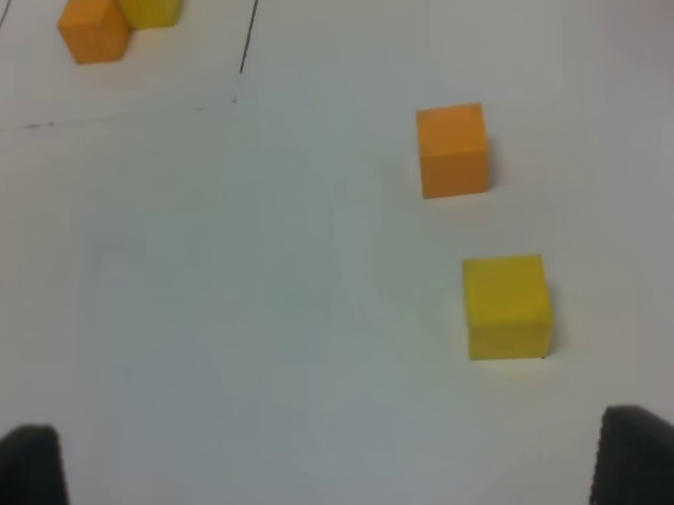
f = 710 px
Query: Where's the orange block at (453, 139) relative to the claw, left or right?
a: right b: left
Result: a: right
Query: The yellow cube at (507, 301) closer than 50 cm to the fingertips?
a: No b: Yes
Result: b: Yes
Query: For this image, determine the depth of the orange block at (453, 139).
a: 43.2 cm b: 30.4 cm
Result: a: 43.2 cm
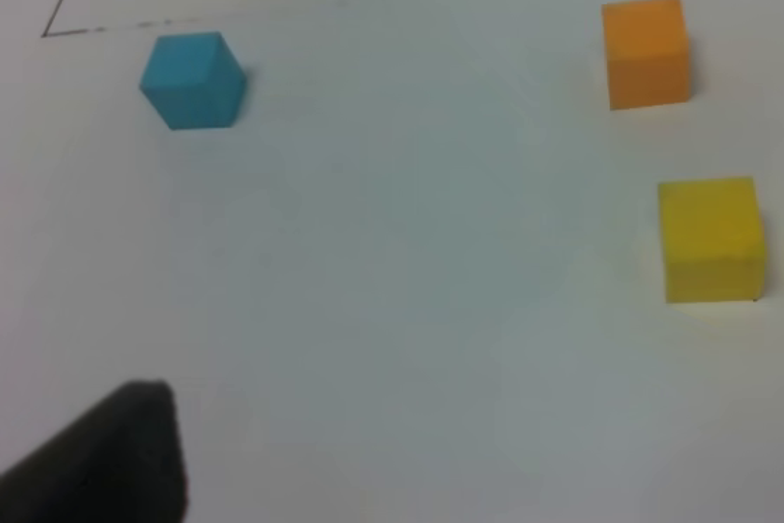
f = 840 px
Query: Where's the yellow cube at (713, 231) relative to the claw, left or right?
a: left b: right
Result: b: right
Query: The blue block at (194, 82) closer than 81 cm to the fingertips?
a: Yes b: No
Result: a: Yes
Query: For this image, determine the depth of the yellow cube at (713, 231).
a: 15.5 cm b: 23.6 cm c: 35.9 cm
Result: c: 35.9 cm
